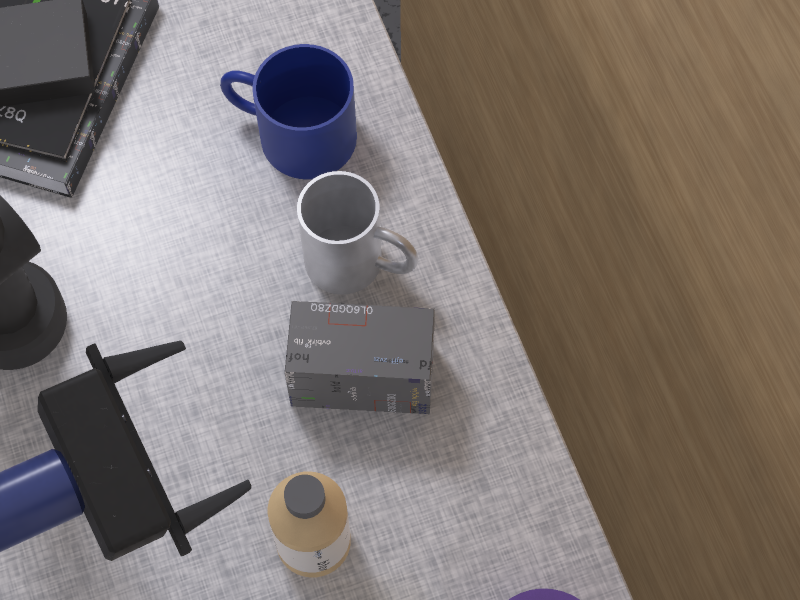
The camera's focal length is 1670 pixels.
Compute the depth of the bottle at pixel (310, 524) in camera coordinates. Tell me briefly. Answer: It's 4.1 ft away.
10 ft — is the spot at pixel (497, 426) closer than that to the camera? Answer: yes
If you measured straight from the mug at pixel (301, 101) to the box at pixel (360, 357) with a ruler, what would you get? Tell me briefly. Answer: Estimated: 1.0 ft.
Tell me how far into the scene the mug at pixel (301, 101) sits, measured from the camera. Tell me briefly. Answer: It's roughly 4.9 ft from the lens.
